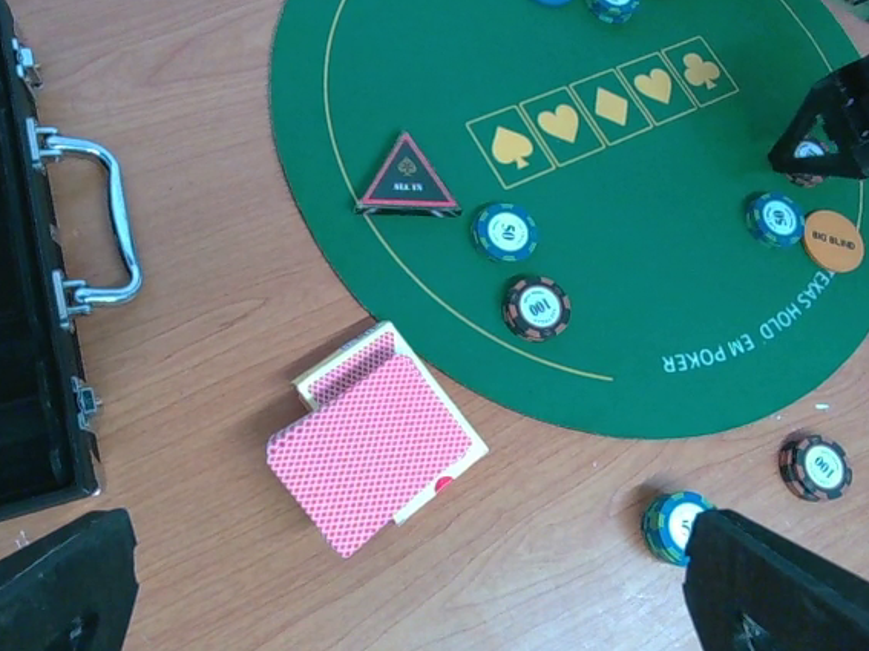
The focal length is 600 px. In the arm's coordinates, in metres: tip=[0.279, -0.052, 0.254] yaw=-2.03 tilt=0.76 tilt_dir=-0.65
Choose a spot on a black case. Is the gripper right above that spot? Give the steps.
Black case: at (8, 402)
Spot straight below the gripper: (334, 531)
Error right in the picture ≈ -0.163 m
Error up in the picture ≈ 0.060 m
Picture right, in the arm's axes = (cos(yaw), sin(yaw)) = (cos(-2.03), sin(-2.03)) = (-0.443, -0.896)
Picture up, in the arm's axes = (-sin(yaw), cos(yaw)) = (0.896, -0.443)
Move = error right × picture right + error up × picture up = -0.163 × (-0.443, -0.896) + 0.060 × (0.896, -0.443) = (0.126, 0.119) m
Goal = tip + move = (0.279, -0.052) + (0.126, 0.119) = (0.405, 0.067) m
Distance to move = √(0.126² + 0.119²) = 0.173 m
Lined up (within 0.02 m)? 0.173 ≥ 0.02, so no
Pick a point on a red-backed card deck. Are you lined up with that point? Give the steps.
Red-backed card deck: at (356, 460)
Spot straight below the gripper: (334, 531)
Error right in the picture ≈ 0.010 m
Error up in the picture ≈ 0.035 m
Picture right, in the arm's axes = (cos(yaw), sin(yaw)) = (cos(-2.03), sin(-2.03)) = (-0.443, -0.896)
Picture up, in the arm's axes = (-sin(yaw), cos(yaw)) = (0.896, -0.443)
Move = error right × picture right + error up × picture up = 0.010 × (-0.443, -0.896) + 0.035 × (0.896, -0.443) = (0.027, -0.024) m
Goal = tip + move = (0.279, -0.052) + (0.027, -0.024) = (0.306, -0.076) m
Distance to move = √(0.027² + (-0.024)²) = 0.036 m
Lined up (within 0.02 m)? 0.036 ≥ 0.02, so no
